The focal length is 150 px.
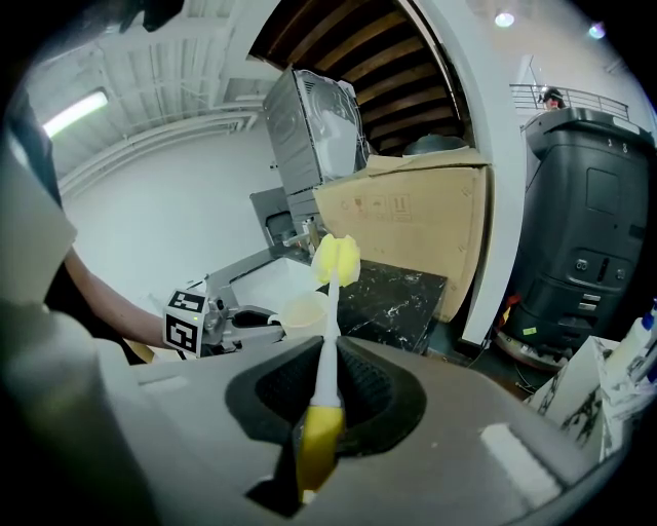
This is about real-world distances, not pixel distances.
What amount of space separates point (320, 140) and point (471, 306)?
1289mm

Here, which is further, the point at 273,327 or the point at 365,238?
the point at 365,238

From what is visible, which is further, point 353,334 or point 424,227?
point 424,227

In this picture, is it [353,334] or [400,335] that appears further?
[353,334]

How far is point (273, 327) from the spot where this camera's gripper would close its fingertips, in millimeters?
164

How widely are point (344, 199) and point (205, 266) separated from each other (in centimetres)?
240.4

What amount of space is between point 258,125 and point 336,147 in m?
2.379

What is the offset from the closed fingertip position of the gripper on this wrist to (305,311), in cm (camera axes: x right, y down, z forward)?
(-3.4, 3.0, 13.2)

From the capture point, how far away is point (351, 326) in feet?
0.941

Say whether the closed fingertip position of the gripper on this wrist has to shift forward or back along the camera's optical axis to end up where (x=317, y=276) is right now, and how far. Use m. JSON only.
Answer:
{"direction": "forward", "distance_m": 0.070}

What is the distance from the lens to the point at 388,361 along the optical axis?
66 millimetres

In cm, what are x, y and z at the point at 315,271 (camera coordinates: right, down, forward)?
(-1.8, 1.3, 17.7)

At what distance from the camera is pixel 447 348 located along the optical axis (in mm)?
604

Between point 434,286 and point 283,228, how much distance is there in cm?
254.8

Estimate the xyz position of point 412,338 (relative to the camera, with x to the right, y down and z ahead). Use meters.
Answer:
(0.137, 0.133, 0.228)

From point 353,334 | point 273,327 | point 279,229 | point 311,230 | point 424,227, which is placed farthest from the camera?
point 279,229

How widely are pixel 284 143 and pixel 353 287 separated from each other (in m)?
1.106

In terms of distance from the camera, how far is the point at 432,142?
2.633ft

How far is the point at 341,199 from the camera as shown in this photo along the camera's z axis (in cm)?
45.9

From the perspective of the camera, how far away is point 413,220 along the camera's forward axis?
327mm

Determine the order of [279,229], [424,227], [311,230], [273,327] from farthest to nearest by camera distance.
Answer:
[279,229]
[311,230]
[424,227]
[273,327]

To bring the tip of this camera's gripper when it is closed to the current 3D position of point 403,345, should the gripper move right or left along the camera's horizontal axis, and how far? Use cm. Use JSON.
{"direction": "right", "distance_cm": 12.6}

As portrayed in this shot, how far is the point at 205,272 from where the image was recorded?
1923 mm

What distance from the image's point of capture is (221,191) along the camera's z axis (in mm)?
1898

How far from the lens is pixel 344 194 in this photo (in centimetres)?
43.6

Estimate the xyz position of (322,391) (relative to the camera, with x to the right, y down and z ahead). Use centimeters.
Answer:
(-0.5, 7.2, 6.9)

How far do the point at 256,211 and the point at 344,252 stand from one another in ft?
8.113
